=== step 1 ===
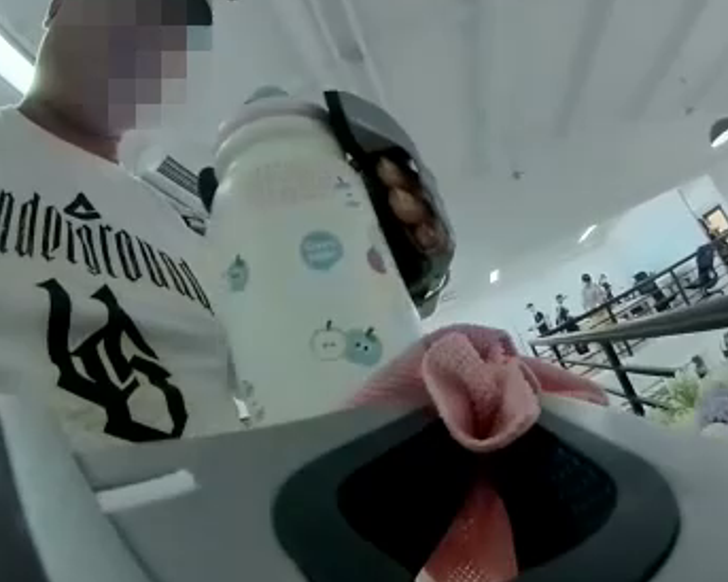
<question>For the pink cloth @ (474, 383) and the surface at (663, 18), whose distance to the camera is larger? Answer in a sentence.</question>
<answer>When the pink cloth @ (474, 383) and the surface at (663, 18) are compared by camera distance, the farther is the surface at (663, 18).</answer>
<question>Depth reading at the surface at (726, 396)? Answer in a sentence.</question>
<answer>The surface at (726, 396) is at a depth of 0.5 ft.</answer>
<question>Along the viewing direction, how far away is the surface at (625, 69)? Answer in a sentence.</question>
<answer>From where the picture was taken, the surface at (625, 69) is about 7.5 ft away.</answer>
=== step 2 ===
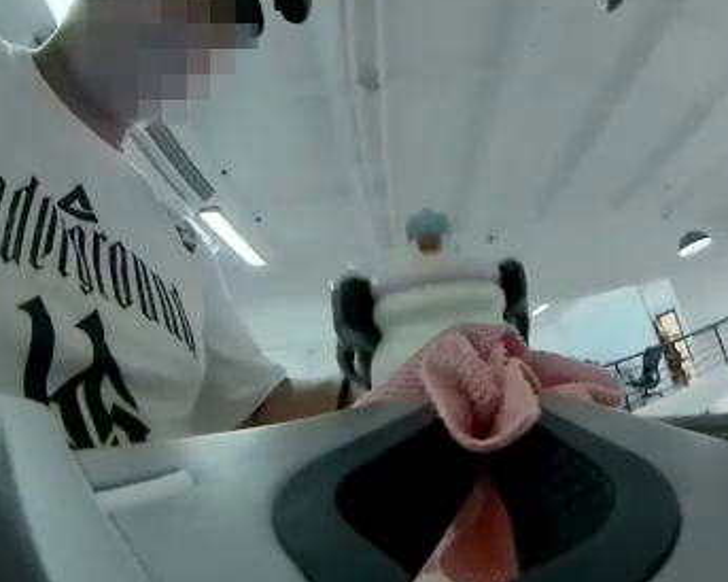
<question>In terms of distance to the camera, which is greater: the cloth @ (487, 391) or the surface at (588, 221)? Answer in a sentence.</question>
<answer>Checking the cloth @ (487, 391) against the surface at (588, 221), the farther from the camera turns out to be the surface at (588, 221).</answer>
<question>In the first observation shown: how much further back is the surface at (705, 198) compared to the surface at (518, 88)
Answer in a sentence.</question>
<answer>The surface at (705, 198) sits deeper in the scene than the surface at (518, 88), by 1.7 ft.</answer>
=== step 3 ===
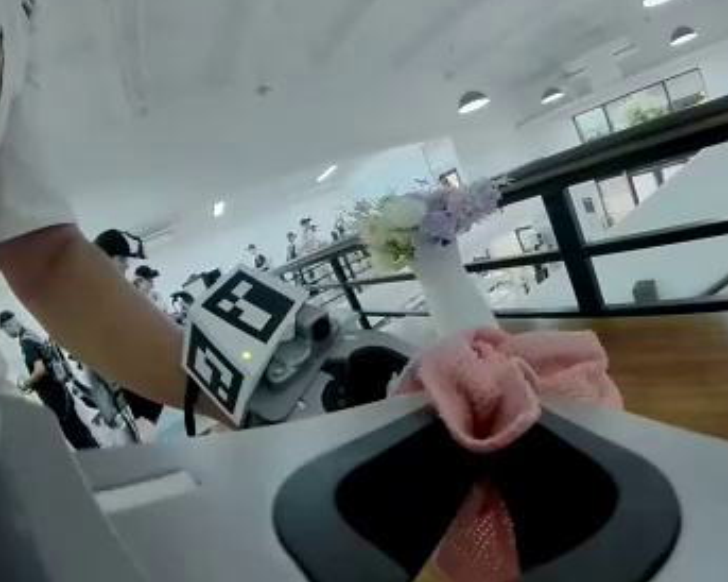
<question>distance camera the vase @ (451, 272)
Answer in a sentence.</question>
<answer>The estimated depth of the vase @ (451, 272) from the camera is 1.3 ft.</answer>
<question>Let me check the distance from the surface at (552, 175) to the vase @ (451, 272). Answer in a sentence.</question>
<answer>In the real scene, the surface at (552, 175) and the vase @ (451, 272) are separated by 1.3 ft, point to point.</answer>
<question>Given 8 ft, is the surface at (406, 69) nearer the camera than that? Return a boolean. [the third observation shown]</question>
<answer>false</answer>
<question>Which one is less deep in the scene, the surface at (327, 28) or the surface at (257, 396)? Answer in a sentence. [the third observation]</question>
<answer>Between the surface at (327, 28) and the surface at (257, 396), the lens is nearest to the surface at (257, 396).</answer>
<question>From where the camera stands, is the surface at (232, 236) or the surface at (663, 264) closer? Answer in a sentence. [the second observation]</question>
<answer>For the surface at (232, 236) versus the surface at (663, 264), closer to the camera is the surface at (232, 236).</answer>
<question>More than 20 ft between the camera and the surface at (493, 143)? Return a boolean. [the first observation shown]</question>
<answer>false</answer>
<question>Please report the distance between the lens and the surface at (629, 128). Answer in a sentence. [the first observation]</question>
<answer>The z-distance from the camera to the surface at (629, 128) is 10.2 ft.</answer>
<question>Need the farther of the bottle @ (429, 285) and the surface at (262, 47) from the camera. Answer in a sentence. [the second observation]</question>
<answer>Given the bottle @ (429, 285) and the surface at (262, 47), the farther one from the lens is the surface at (262, 47).</answer>
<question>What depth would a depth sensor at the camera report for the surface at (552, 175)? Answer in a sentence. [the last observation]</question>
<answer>The surface at (552, 175) is at a depth of 1.8 ft.</answer>
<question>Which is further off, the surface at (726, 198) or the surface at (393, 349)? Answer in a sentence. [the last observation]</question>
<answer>Checking the surface at (726, 198) against the surface at (393, 349), the farther from the camera turns out to be the surface at (726, 198).</answer>
